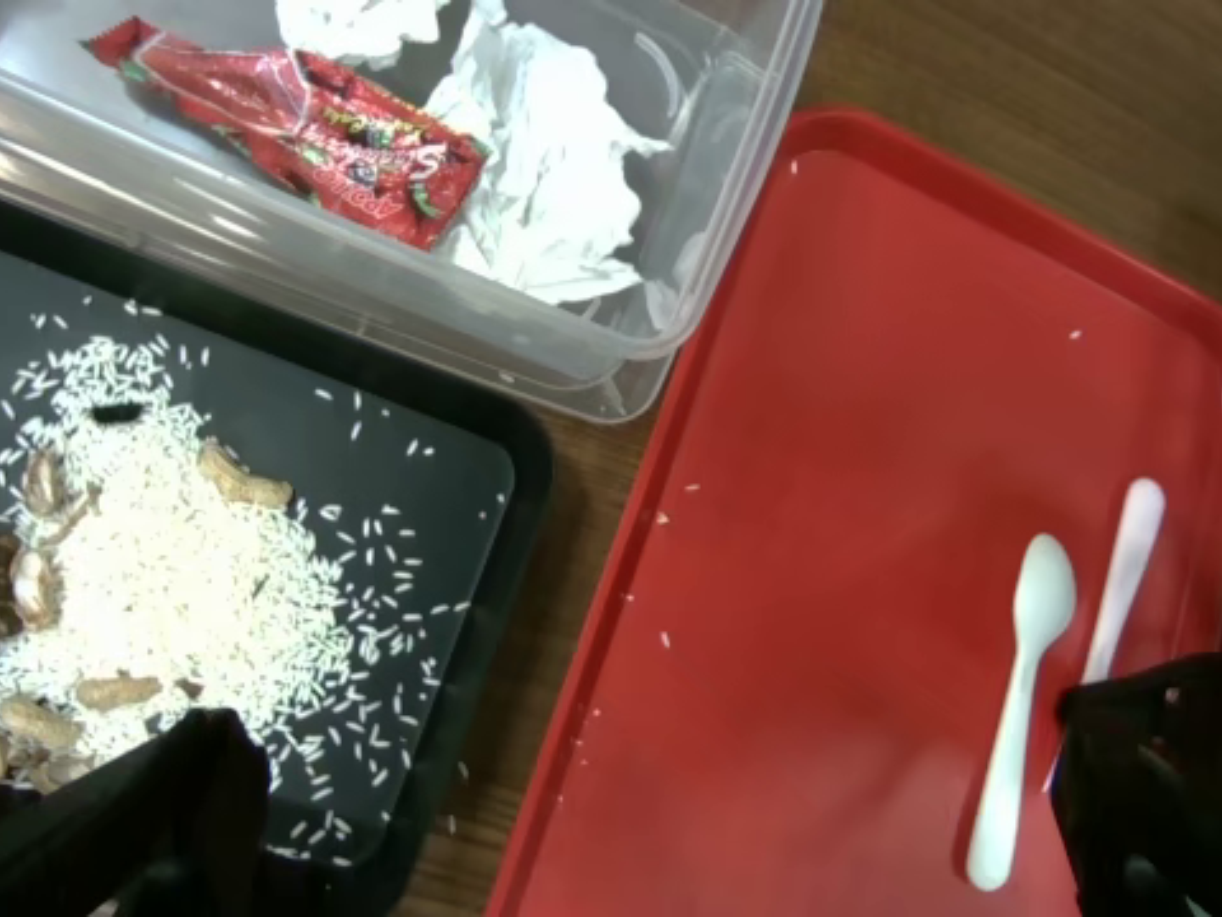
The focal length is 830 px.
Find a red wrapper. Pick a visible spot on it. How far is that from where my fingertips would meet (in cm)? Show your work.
Where the fingertips would meet: at (652, 753), depth ≈ 9.5 cm
Red wrapper: at (344, 141), depth ≈ 30.1 cm
Ahead = object depth - fingertip depth = 30.1 - 9.5 = 20.6 cm
Right of the fingertips ≈ -11.5 cm
Down from the fingertips ≈ -15.0 cm
Straight-line distance = √(ahead² + right² + down²) = √(20.6² + (-11.5)² + (-15.0)²) = 28.0 cm
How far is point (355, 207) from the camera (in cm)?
29.9
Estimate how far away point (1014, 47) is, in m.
0.42
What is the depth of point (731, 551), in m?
0.35
